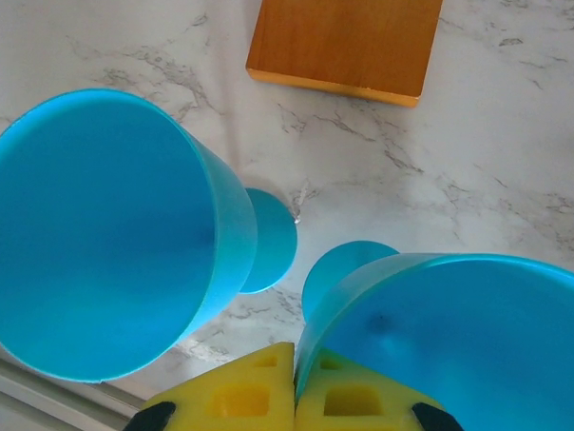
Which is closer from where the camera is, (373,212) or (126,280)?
(126,280)

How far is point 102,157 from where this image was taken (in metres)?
0.139

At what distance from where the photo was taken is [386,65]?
24.3 cm

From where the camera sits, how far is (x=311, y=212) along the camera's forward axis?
0.866 feet

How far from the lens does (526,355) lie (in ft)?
0.358

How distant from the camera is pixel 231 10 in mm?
288

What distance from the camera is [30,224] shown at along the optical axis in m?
0.130

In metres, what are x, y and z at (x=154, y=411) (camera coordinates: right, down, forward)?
(-0.022, 0.033, 0.062)

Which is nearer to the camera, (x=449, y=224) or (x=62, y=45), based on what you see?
(x=449, y=224)

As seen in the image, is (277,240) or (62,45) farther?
(62,45)

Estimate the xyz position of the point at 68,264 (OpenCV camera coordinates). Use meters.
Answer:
(-0.082, 0.019, 0.140)

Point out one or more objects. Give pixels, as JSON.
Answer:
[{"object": "wine glass", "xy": [446, 323]}, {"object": "standing blue glass", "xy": [95, 237]}]

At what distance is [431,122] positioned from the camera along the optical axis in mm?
255

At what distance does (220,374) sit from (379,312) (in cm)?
7.2

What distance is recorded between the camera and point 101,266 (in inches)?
5.96

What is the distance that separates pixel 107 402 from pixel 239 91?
0.254 meters

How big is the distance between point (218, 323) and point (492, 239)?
0.644ft

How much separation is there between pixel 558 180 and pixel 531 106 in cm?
5.2
